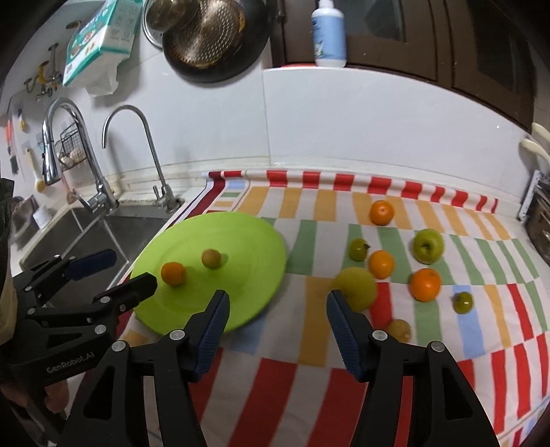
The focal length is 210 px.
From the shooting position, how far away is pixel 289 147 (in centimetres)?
40.1

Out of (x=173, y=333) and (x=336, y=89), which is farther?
(x=336, y=89)

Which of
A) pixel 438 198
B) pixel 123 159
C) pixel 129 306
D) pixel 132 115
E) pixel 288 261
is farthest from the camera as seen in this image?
pixel 123 159

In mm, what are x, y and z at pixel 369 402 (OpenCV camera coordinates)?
(27, 48, 43)

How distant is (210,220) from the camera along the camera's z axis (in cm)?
33.6

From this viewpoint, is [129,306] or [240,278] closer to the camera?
[129,306]

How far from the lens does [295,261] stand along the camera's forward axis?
277 mm

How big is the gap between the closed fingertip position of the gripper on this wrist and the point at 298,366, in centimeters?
9.7

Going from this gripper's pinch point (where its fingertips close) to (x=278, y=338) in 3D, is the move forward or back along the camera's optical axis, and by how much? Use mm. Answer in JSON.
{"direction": "forward", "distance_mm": 67}

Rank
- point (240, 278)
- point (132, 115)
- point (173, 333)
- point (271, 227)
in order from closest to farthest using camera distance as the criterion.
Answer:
point (173, 333)
point (240, 278)
point (271, 227)
point (132, 115)

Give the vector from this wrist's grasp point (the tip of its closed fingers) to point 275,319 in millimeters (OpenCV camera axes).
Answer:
(-3, 51, 85)

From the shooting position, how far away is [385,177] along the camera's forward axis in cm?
37.1

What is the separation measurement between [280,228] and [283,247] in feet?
0.223

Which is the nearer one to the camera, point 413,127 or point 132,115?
point 413,127

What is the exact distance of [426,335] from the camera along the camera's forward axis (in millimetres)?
171

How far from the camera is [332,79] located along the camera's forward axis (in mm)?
293

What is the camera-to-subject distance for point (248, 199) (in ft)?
1.348

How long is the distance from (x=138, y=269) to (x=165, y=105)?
0.375 m

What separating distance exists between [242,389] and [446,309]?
0.248 meters

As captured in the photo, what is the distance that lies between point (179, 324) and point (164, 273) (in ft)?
0.232

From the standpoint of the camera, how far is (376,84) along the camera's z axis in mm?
276

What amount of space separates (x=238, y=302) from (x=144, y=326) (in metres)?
0.128

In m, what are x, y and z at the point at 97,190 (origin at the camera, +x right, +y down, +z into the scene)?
(-0.528, -0.135, 0.443)

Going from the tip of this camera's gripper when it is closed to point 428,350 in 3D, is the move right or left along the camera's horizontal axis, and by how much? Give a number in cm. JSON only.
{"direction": "right", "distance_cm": 5.9}

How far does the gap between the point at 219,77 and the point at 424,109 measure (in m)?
0.397

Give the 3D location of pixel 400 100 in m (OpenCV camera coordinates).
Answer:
(0.225, -0.250, 0.282)

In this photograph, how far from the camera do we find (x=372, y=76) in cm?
26.8
